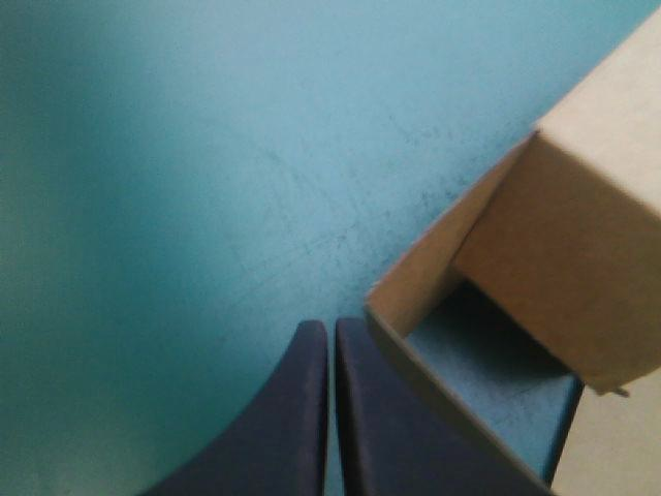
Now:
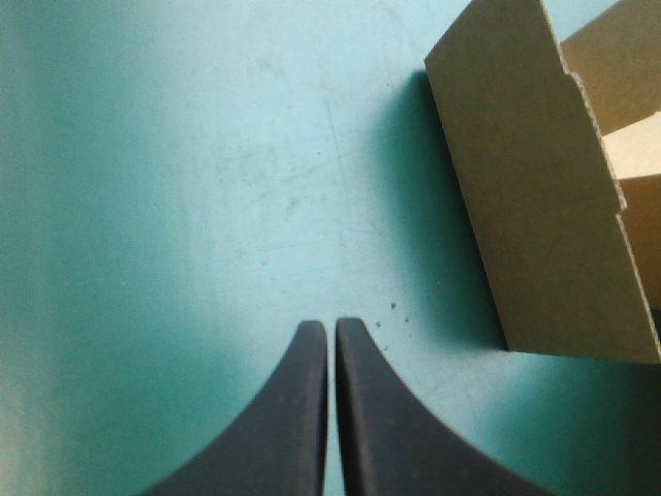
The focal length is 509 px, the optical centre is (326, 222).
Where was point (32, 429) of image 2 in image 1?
out of view
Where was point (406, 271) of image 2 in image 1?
hidden
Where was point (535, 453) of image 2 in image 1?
out of view
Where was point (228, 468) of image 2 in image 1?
on the gripper
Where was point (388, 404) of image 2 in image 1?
on the gripper
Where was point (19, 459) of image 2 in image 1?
out of view
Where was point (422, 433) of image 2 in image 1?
on the gripper
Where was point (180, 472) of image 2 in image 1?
on the gripper
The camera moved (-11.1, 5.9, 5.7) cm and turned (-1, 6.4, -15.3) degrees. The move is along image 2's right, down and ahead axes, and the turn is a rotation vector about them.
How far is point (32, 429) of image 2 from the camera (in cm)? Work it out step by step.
In image 1: out of view, so can't triangulate
Depth: about 22.7 cm
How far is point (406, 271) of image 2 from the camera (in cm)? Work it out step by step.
In image 1: hidden, so can't triangulate
Depth: about 29.1 cm
